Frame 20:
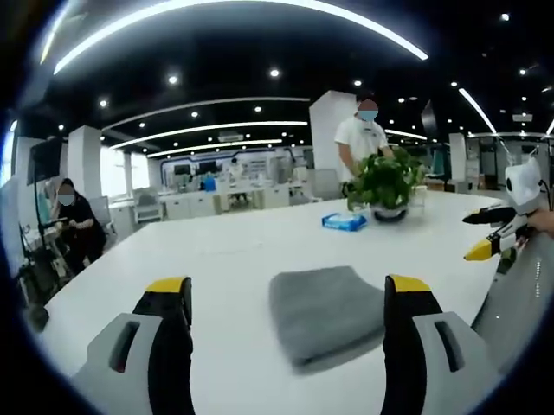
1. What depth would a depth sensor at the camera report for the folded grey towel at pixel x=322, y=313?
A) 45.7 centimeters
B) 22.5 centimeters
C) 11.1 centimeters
B)
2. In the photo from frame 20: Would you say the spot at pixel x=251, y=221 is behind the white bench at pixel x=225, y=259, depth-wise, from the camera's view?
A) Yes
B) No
A)
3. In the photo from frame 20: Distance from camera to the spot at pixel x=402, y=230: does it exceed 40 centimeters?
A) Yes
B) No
A)
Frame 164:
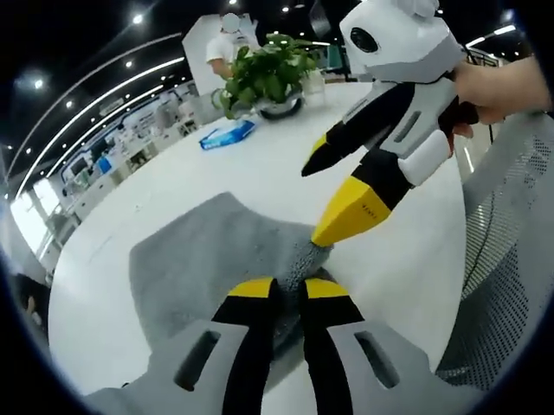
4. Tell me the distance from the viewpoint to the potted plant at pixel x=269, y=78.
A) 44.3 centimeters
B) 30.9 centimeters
A)
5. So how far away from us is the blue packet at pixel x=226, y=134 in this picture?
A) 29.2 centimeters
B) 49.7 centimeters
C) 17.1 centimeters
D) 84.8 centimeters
B)
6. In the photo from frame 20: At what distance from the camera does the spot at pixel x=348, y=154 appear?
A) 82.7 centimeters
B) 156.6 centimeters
B)
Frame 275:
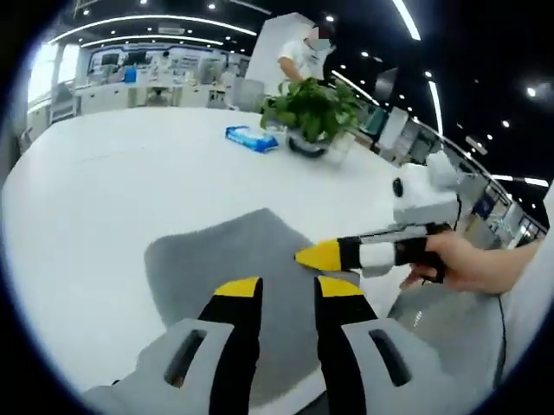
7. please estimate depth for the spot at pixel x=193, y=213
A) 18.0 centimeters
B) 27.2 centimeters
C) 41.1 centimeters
B)
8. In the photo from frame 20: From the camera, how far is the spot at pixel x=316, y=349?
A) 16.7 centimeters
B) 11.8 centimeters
A)
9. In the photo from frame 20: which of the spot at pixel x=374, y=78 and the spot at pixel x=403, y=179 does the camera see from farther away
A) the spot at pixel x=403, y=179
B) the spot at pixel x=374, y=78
B)
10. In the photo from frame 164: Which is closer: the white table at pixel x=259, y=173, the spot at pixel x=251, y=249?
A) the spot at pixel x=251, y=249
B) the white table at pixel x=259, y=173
A)
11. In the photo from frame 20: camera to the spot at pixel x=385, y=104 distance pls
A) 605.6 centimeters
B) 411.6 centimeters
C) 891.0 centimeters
B)
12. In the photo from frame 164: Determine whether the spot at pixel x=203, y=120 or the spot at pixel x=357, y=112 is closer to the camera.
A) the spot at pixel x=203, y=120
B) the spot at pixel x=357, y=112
B)
